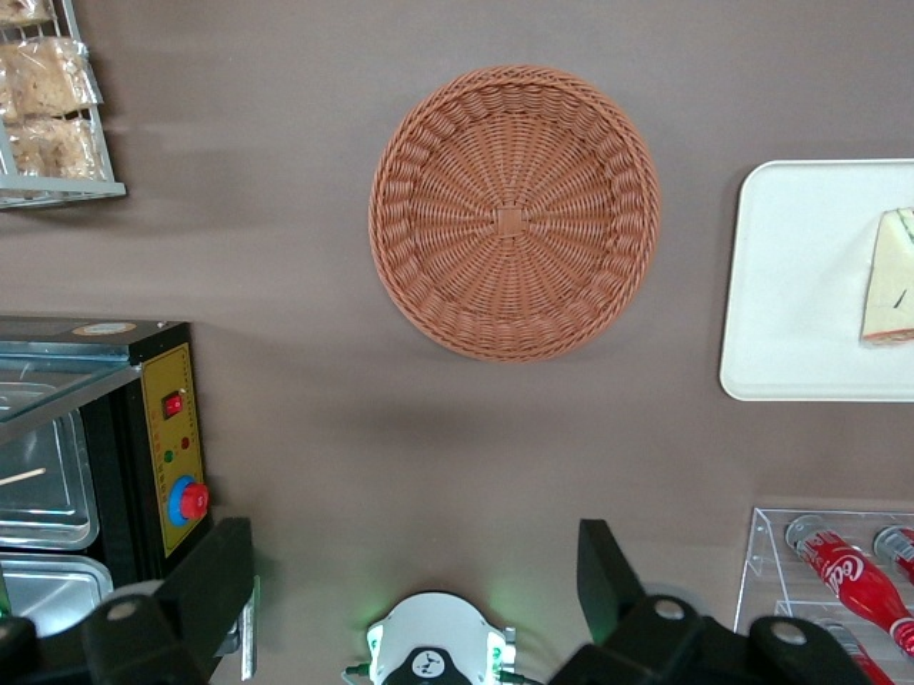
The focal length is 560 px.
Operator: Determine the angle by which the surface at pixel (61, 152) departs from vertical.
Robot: 79 deg
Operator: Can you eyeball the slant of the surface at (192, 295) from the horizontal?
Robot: 0 deg
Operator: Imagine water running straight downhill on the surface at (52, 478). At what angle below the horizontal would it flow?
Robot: 2 deg
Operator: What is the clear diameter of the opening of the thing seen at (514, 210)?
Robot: 0.274 meters
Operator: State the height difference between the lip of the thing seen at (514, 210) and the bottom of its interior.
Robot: 0.046 meters
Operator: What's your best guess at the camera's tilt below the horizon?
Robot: 76 deg
